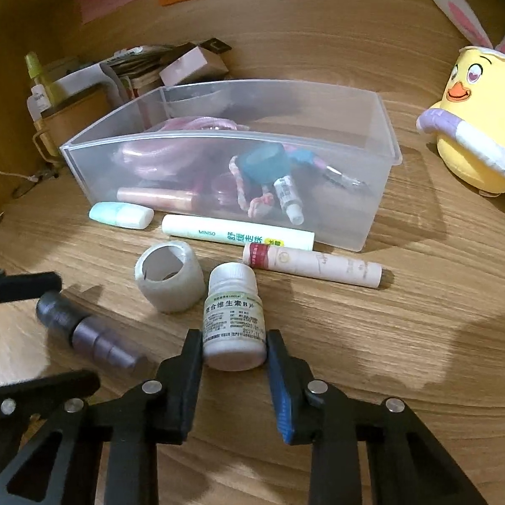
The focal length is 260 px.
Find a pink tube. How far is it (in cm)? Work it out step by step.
Pixel: (312, 264)
Edges: (311, 278), (315, 251)
Size in the image = sqrt((315 - 311)^2 + (278 - 251)^2) = 27 px
Actual size: about 1.6 cm
Depth = focal length * actual size / size in the image = 260 * 1.6 / 27 = 15.4 cm
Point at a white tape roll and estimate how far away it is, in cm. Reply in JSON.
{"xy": [169, 281], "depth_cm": 13.3}
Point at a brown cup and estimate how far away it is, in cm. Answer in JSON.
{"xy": [77, 118], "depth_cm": 22.5}
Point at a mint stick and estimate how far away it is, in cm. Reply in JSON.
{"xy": [121, 214], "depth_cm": 20.1}
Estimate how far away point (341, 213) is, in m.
0.140
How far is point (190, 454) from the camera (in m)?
0.100
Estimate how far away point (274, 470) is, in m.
0.091
